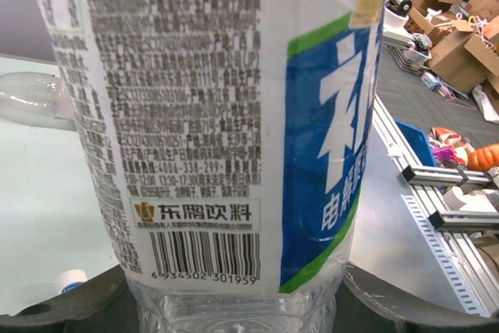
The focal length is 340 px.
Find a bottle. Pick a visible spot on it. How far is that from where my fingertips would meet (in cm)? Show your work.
Where the fingertips would meet: at (238, 244), depth ~ 14.9 cm
Bottle: at (37, 93), depth ~ 50.2 cm
Ahead = object depth - fingertip depth = 50.2 - 14.9 = 35.3 cm
Right of the fingertips ~ -30.5 cm
Down from the fingertips ~ -18.1 cm
Distance = sqrt(ahead**2 + right**2 + down**2) = sqrt(35.3**2 + (-30.5)**2 + (-18.1)**2) = 50.0 cm
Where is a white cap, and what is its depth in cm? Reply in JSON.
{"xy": [70, 277], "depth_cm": 39.2}
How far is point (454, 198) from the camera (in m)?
0.736
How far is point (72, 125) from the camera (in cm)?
53.7
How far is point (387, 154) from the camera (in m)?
0.781
